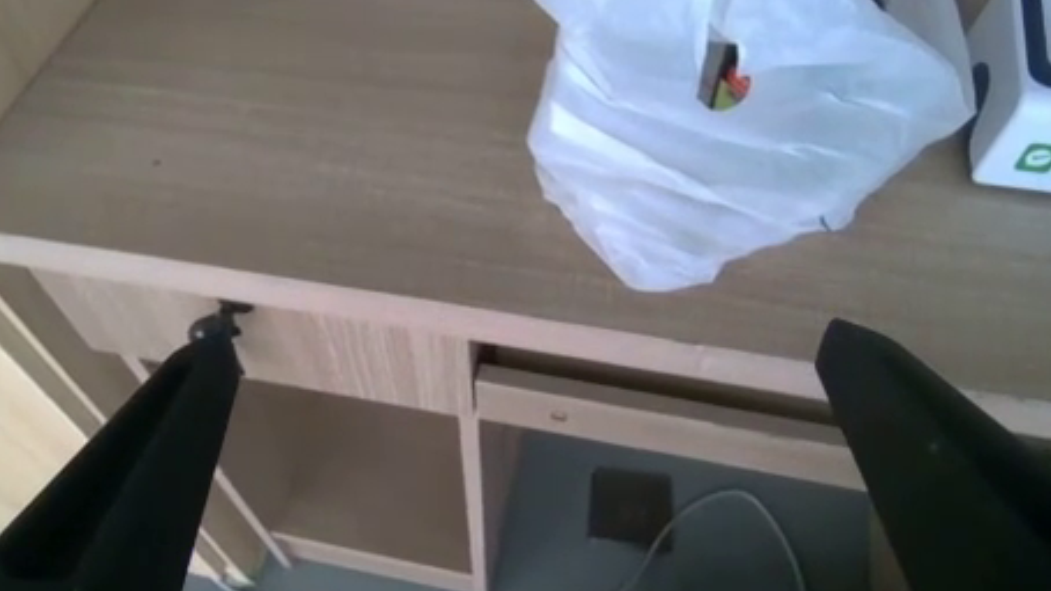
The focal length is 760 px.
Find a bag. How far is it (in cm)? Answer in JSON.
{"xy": [688, 184], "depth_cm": 34.6}
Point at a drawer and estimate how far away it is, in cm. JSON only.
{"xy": [378, 362], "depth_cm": 48.5}
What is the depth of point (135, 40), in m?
0.506
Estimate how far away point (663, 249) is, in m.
0.365
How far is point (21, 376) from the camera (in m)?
0.565
